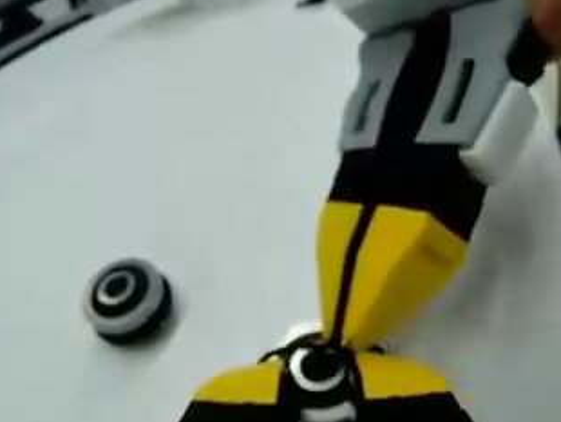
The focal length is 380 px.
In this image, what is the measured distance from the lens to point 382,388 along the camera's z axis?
0.289 feet

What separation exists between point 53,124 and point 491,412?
1.545 feet

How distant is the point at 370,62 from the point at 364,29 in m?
0.016

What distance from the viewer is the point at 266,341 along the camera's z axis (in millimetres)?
157

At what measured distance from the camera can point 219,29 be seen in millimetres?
563

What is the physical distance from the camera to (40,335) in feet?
0.558

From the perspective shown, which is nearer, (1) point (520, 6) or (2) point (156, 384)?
(1) point (520, 6)

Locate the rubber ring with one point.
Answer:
[321, 412]

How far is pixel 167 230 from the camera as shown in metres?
0.218

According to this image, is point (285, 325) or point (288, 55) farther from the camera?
point (288, 55)

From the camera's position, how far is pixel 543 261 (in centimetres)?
15.8

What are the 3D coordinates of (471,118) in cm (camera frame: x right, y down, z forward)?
(5.5, -2.6, 9.9)

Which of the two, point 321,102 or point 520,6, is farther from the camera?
point 321,102

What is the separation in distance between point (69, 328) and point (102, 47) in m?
0.658

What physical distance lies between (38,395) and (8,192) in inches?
8.65

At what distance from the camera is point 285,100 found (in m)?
0.322

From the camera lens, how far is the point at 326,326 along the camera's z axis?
0.415 feet

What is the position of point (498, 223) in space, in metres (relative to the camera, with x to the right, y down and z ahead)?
(0.116, 0.008, 0.183)
